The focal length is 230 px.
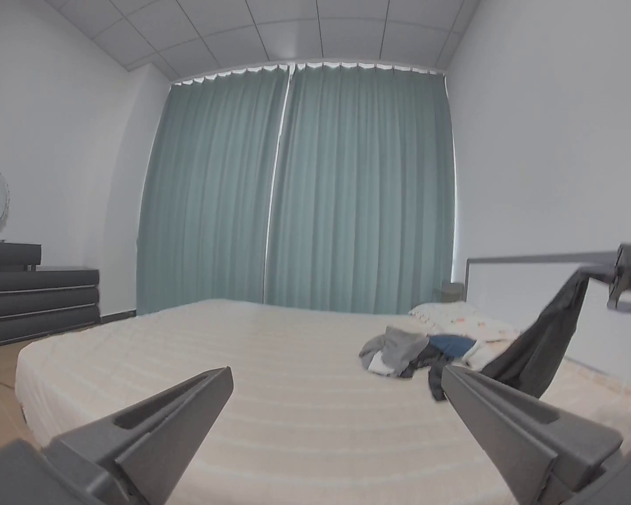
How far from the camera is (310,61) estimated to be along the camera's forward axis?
2.057 m

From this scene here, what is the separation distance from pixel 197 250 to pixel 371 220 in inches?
66.70

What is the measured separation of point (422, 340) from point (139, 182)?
3.024 m

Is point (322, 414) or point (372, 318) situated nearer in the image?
point (322, 414)

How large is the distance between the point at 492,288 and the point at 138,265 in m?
3.287

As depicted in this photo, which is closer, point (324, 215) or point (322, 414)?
point (322, 414)

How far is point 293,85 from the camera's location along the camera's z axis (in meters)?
2.100

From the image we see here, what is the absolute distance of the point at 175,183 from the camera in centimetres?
221.9

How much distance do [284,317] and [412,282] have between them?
3.859 feet

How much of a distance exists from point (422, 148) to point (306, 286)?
1.687m

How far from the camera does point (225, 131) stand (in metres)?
2.172

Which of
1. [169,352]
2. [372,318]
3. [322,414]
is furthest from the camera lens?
[372,318]

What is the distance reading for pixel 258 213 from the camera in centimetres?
208.0

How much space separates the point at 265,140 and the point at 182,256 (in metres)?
1.417

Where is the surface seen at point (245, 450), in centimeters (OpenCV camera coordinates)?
(-14.0, 37.1, 33.9)

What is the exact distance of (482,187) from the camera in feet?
4.533

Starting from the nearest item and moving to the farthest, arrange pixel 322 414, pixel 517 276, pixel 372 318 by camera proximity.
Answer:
pixel 322 414 → pixel 517 276 → pixel 372 318

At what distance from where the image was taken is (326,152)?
2023 millimetres

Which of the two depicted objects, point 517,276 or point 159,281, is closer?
point 517,276

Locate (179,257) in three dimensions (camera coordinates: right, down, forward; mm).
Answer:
(-1398, 45, 2172)

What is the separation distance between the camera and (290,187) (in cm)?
205.2

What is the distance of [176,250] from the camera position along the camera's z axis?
85.81 inches

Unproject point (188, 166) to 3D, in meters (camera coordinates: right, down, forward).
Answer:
(-1.360, -0.911, 2.208)
